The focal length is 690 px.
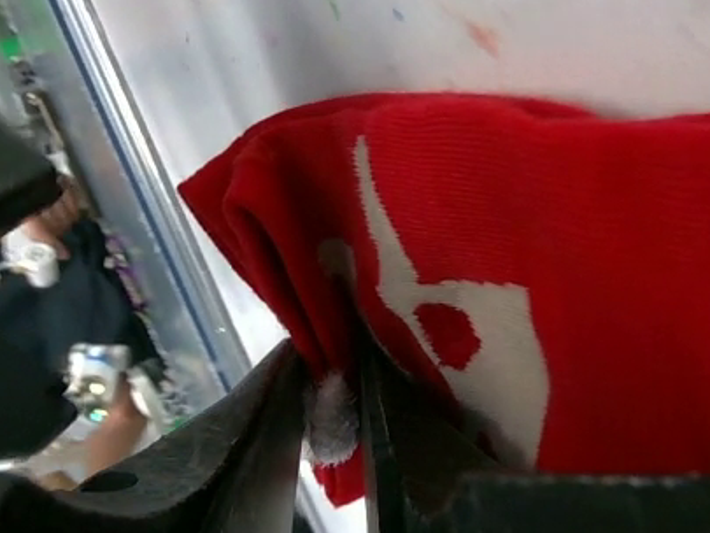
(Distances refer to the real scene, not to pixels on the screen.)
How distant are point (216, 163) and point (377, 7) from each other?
4.8 cm

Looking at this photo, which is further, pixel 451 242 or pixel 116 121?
pixel 116 121

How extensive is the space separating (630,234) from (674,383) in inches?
0.61

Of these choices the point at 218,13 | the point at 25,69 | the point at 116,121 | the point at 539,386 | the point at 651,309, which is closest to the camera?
the point at 651,309

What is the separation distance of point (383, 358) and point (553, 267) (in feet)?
0.192

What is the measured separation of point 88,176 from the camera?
69.4 cm

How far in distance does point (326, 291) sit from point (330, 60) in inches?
1.63

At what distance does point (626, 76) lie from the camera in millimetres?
66

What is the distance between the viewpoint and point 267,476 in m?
0.087

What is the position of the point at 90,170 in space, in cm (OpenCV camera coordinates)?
(-26.0, -9.4, 67.7)

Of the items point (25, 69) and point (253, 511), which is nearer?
point (253, 511)

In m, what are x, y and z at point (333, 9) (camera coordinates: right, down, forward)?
(-0.003, -0.041, 0.111)

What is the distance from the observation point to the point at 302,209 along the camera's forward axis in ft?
0.410

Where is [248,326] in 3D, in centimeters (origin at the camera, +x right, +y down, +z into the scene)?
(-4.5, 2.5, 29.0)

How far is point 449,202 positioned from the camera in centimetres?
8.5

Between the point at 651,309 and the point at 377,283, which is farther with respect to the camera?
the point at 377,283

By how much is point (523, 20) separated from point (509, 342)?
40 mm

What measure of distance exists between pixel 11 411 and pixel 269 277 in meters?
0.048

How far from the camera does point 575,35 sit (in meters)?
0.069

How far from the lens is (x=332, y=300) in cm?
12.9

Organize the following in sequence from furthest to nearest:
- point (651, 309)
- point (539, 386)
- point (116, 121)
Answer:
point (116, 121), point (539, 386), point (651, 309)

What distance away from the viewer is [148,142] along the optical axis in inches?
12.45

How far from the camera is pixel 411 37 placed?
0.096m
